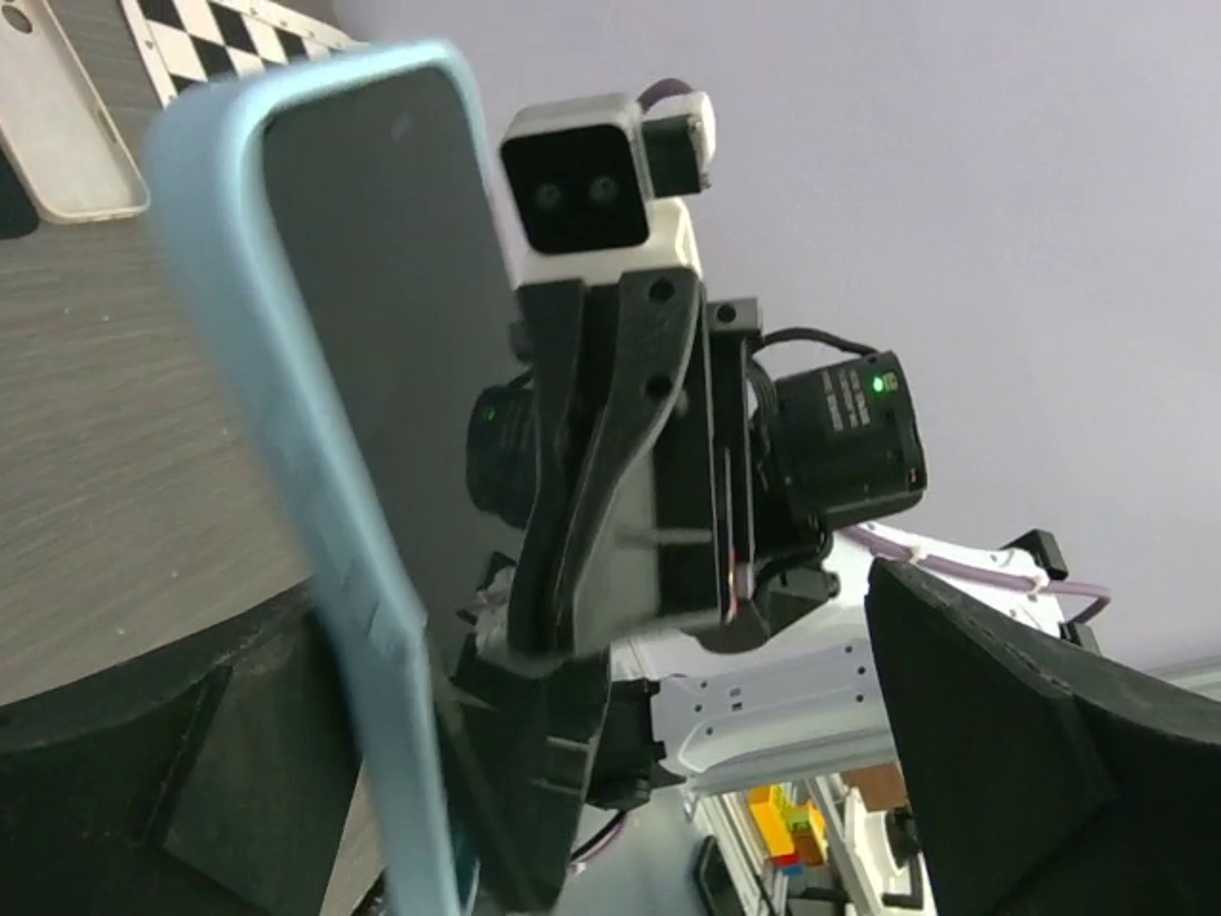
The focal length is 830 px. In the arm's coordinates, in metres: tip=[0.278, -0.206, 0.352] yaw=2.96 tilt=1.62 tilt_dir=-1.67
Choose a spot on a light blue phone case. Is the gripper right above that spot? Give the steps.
Light blue phone case: at (206, 214)
Spot straight below the gripper: (484, 610)
Offset right in the image: about -0.087 m
Offset up in the image: about -0.017 m, ignoring height (the point only appears above the landing spot because of the viewpoint)
Image right, in the arm's axes = (cos(yaw), sin(yaw)) = (cos(2.96), sin(2.96)) = (-0.984, 0.181)
Image up, in the arm's axes = (-sin(yaw), cos(yaw)) = (-0.181, -0.984)
Move = offset right * image right + offset up * image up = -0.087 * (-0.984, 0.181) + (-0.017) * (-0.181, -0.984) = (0.089, 0.001) m
Target = tip + move = (0.278, -0.206) + (0.089, 0.001) = (0.367, -0.205) m
Length of the move = sqrt(0.089^2 + 0.001^2) = 0.089 m
Lined up (within 0.02 m)? 0.089 >= 0.02, so no
